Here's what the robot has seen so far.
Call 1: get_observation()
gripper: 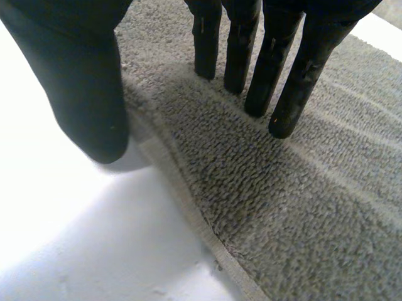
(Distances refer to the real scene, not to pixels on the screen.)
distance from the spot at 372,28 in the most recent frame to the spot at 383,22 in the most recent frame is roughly seven centimetres
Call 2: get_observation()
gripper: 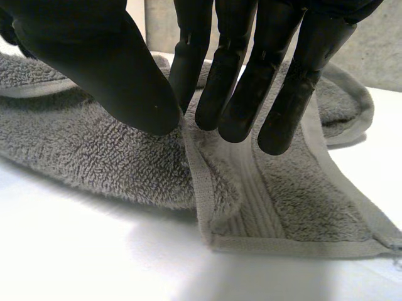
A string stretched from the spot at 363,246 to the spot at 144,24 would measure ninety centimetres.
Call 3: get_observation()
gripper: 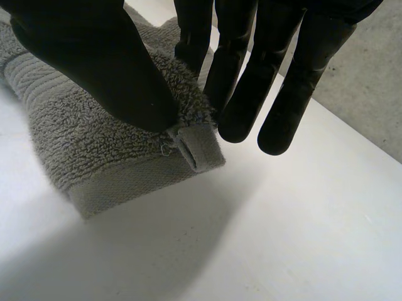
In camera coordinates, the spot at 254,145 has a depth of thirty-four centimetres.
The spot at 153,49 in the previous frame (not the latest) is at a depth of ninety centimetres.
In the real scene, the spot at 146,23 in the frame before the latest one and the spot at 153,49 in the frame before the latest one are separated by nine centimetres, point to point.
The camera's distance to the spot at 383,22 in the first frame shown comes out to fifty-seven centimetres.
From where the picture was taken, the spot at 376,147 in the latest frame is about fifty-three centimetres away.
